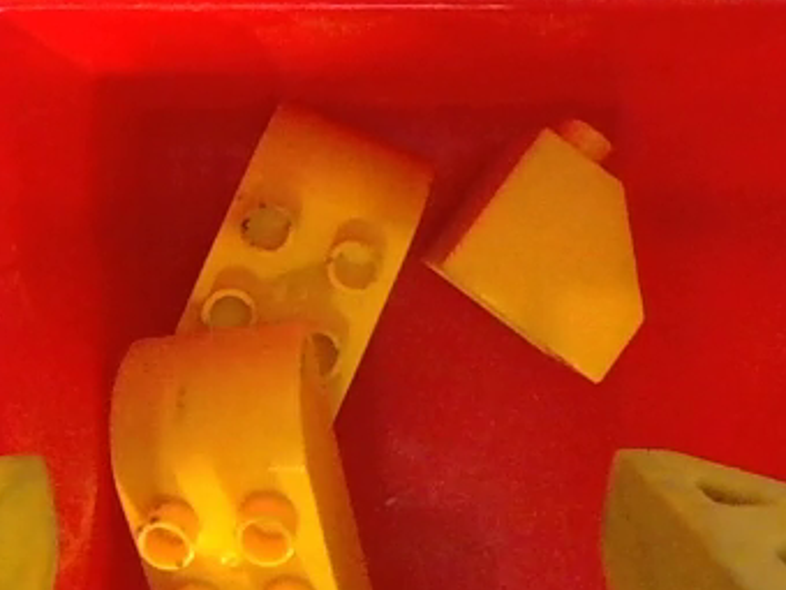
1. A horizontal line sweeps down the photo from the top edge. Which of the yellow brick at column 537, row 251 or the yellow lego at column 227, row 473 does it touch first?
the yellow brick
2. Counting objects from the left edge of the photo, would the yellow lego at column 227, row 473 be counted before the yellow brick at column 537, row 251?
yes
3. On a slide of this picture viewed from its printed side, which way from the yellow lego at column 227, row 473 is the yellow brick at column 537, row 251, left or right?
right
